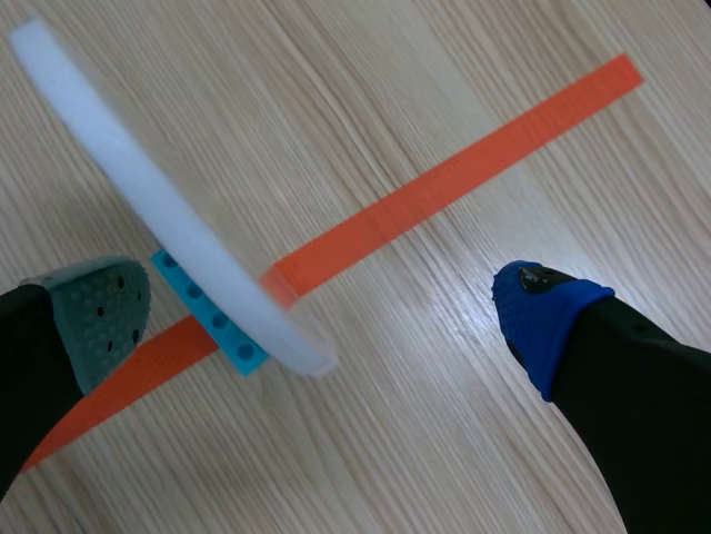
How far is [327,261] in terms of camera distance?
0.208 m

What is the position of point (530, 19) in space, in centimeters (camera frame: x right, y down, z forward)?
(9.3, -13.6, 23.8)

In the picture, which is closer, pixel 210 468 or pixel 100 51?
pixel 210 468

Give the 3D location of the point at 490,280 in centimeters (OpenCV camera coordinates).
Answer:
(6.3, 0.8, 21.4)

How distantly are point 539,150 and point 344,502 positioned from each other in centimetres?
19.7

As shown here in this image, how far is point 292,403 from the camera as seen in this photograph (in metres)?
0.197

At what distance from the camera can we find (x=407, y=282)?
8.28 inches

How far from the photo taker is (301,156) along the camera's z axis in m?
0.214

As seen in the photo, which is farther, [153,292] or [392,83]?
[392,83]

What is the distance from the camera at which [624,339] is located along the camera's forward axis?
74 mm

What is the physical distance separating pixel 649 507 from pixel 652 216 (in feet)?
0.664

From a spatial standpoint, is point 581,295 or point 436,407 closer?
point 581,295

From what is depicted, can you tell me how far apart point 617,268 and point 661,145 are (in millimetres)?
76

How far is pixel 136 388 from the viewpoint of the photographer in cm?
19.1

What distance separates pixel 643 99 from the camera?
23.7 centimetres

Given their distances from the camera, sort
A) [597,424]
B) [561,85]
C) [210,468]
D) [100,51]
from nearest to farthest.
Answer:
[597,424] → [210,468] → [100,51] → [561,85]

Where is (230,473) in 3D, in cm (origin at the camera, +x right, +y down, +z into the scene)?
(-5.8, 9.2, 19.0)

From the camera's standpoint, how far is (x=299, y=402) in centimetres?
19.8

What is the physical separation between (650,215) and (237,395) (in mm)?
228

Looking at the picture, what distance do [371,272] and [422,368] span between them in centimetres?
5.2

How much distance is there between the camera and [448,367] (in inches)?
8.12

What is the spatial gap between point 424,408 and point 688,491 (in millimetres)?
145

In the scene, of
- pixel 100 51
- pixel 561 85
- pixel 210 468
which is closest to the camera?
pixel 210 468
